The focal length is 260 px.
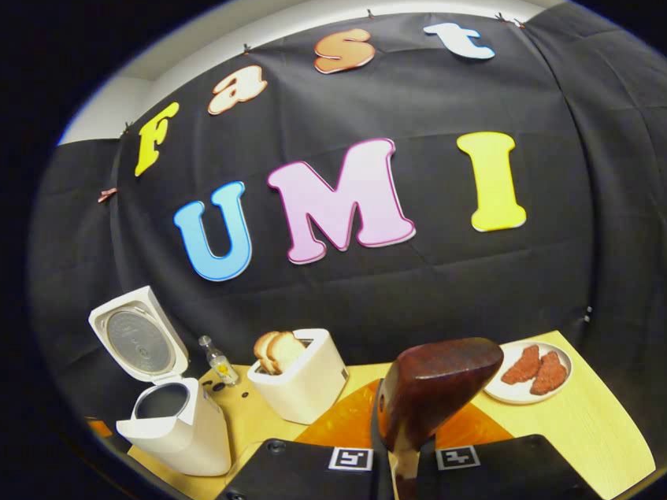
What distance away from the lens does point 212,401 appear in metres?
0.446

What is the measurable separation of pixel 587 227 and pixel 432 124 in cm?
58.5

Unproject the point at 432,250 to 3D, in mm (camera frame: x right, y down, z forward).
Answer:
(246, -2, 597)

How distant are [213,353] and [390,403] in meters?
0.718

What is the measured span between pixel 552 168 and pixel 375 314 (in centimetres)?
70.7

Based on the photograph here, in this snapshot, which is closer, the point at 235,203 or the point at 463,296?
the point at 463,296

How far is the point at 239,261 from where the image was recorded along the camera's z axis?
28.79 inches

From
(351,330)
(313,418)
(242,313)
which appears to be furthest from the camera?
(242,313)

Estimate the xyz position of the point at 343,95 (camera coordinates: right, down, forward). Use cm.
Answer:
(-0.7, -49.5, 59.5)

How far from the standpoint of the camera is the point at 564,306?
1.693 feet

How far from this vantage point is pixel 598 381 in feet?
0.630

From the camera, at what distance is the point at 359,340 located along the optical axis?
0.683 meters

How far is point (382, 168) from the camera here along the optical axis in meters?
0.599

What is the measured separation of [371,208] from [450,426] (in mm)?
587

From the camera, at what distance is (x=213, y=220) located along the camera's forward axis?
2.405ft

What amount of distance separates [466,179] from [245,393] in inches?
34.83

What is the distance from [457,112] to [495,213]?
34.1 centimetres

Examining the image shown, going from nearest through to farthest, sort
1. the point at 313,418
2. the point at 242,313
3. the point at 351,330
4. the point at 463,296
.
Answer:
the point at 313,418, the point at 463,296, the point at 351,330, the point at 242,313

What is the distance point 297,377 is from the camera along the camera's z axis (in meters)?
0.404

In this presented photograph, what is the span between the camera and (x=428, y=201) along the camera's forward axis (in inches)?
22.95

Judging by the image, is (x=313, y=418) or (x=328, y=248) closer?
(x=313, y=418)

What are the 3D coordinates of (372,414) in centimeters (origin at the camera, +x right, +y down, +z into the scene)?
(1.2, 8.2, 8.9)

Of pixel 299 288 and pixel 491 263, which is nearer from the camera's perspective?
pixel 491 263
